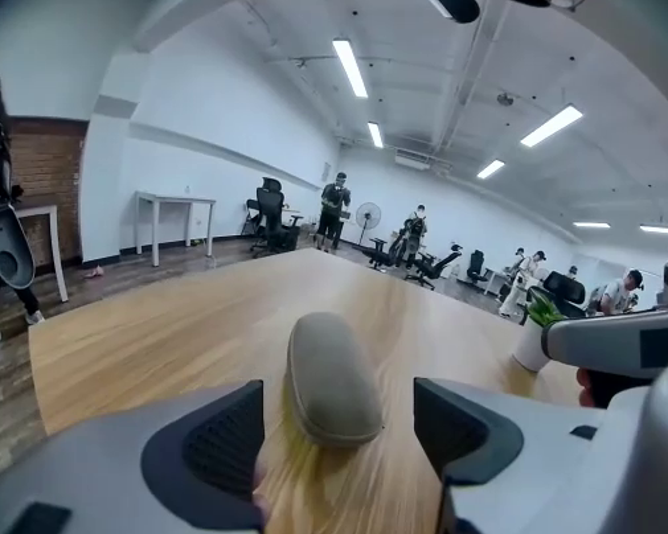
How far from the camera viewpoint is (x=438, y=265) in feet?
10.650

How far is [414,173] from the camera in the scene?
17.126 feet

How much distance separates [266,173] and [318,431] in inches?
163.82

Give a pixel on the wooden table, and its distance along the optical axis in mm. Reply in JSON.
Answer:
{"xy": [166, 328], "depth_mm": 201}

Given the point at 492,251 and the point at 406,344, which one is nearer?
the point at 406,344

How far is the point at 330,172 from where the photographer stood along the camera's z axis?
18.993 feet

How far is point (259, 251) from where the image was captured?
3.123 m

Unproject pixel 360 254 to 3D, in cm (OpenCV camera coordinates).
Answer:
(67.4, -32.8, 505.6)

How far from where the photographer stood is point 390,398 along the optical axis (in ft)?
0.620

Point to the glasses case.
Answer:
(331,376)

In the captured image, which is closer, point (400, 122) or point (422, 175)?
point (400, 122)

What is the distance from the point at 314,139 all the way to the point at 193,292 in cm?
516.0

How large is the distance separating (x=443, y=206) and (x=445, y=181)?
0.734 meters

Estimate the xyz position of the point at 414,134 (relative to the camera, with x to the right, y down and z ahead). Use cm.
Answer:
(196.6, -339.3, 429.4)

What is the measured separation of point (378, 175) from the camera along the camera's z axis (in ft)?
18.345

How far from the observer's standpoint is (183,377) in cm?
15.1

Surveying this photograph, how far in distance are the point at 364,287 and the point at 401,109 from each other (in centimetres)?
466.4

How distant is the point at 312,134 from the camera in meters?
4.266
